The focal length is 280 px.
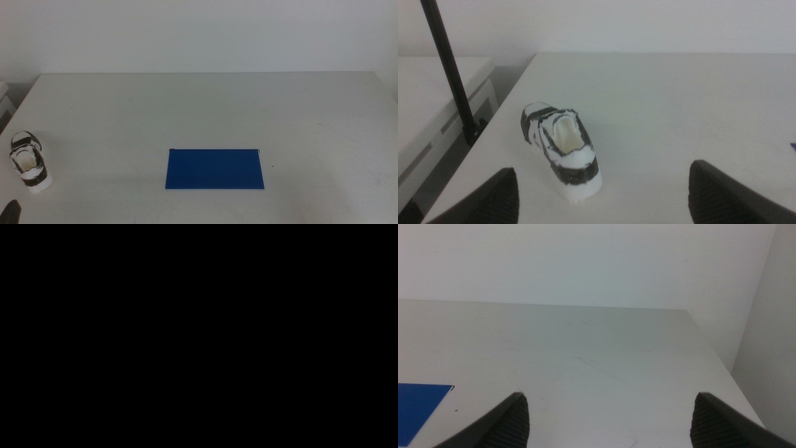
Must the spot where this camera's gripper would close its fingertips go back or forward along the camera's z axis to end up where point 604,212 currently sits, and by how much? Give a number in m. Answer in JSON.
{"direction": "forward", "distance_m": 0.160}

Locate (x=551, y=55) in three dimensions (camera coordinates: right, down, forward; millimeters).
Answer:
(-104, -131, 645)

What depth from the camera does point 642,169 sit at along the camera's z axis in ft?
1.08

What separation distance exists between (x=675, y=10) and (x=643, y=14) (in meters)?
0.06

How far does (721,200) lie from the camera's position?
92 millimetres

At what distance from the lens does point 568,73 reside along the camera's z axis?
1.827 feet

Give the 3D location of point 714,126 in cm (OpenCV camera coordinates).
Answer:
(16.6, 2.0, 39.9)

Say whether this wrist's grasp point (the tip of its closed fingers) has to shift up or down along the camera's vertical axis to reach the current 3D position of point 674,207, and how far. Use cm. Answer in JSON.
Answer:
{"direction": "down", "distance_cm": 6.5}

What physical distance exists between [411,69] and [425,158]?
26.9 centimetres

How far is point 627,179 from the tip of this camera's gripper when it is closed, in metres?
0.21

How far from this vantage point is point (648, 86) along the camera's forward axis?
0.50m

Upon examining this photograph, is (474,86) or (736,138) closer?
(736,138)

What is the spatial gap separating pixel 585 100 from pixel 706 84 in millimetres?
220

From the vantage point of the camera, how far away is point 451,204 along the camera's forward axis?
0.966 ft

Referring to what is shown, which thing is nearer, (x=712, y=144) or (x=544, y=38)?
(x=712, y=144)

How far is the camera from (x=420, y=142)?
1.314 feet

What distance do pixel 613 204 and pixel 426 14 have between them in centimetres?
34.4

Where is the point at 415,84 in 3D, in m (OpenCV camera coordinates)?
(-0.334, -0.050, 0.523)

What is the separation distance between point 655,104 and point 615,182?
0.18m

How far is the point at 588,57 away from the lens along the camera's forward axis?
2.055ft

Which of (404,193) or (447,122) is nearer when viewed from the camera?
(404,193)

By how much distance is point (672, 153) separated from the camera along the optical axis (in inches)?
13.95

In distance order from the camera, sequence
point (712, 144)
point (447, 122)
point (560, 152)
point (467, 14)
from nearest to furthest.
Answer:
1. point (560, 152)
2. point (712, 144)
3. point (447, 122)
4. point (467, 14)

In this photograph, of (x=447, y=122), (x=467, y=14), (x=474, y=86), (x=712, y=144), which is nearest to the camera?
(x=712, y=144)

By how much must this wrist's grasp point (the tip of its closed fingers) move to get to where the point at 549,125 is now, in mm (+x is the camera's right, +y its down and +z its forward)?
(-54, -17, 183)

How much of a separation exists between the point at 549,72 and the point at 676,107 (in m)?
0.26

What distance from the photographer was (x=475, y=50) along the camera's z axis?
2.124 feet
